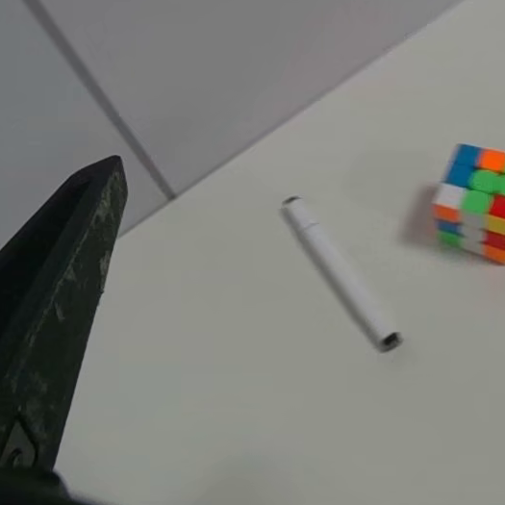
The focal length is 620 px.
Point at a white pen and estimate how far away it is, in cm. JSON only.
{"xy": [340, 274], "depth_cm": 47.0}
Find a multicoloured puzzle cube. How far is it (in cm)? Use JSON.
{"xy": [484, 203], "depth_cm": 41.2}
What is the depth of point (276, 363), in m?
0.45
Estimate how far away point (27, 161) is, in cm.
48.0
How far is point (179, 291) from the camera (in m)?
0.51
